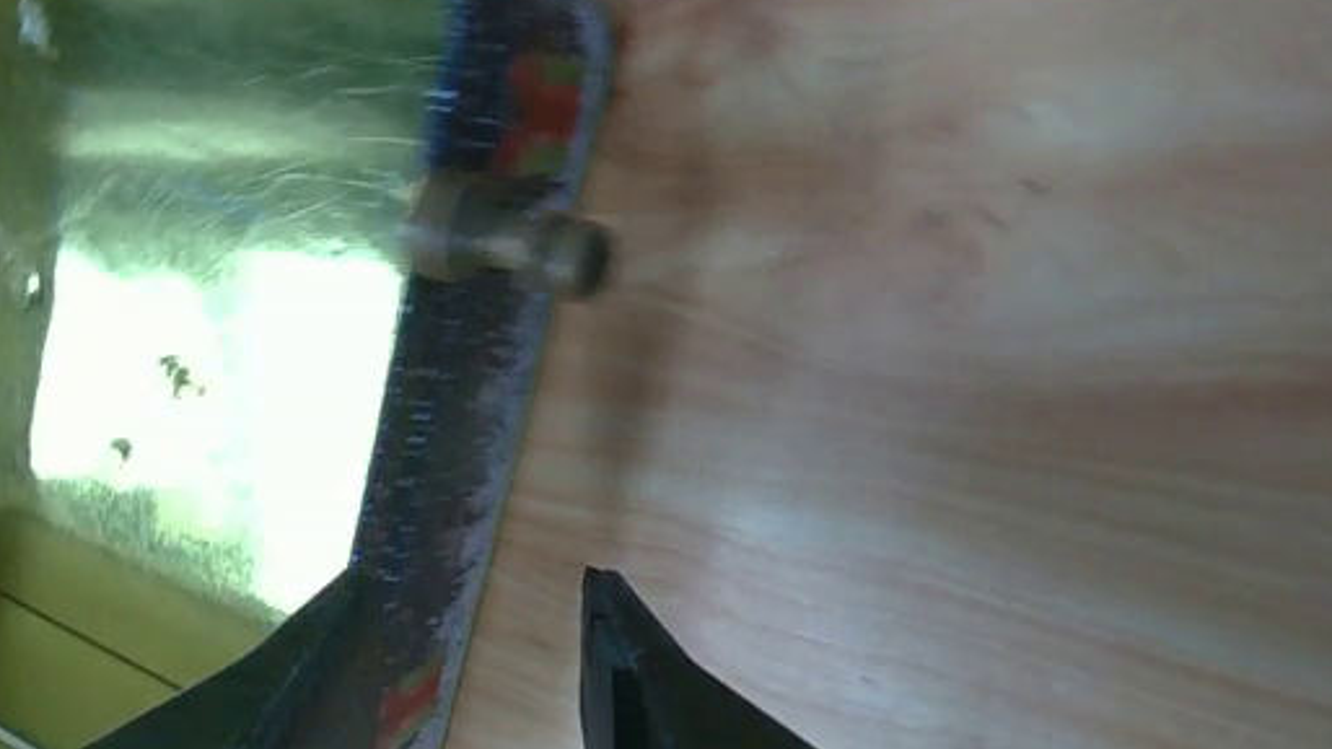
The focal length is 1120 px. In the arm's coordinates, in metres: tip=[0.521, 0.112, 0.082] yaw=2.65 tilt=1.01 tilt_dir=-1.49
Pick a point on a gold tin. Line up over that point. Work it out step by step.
Gold tin: pixel (86, 76)
Going straight down, the gripper lands at: (705, 549)
Gap right in the picture: about -0.124 m
Gap up in the picture: about 0.092 m
Picture right, in the arm's axes = (cos(yaw), sin(yaw)) = (cos(2.65), sin(2.65)) = (-0.882, 0.472)
Picture up, in the arm's axes = (-sin(yaw), cos(yaw)) = (-0.472, -0.882)
Move = gap right * picture right + gap up * picture up = -0.124 * (-0.882, 0.472) + 0.092 * (-0.472, -0.882) = (0.066, -0.140) m
Target = tip + move = (0.521, 0.112) + (0.066, -0.140) = (0.587, -0.028) m
Distance to move = sqrt(0.066^2 + (-0.140)^2) = 0.155 m
Lined up before moving (within 0.02 m)? 0.155 >= 0.02, so no
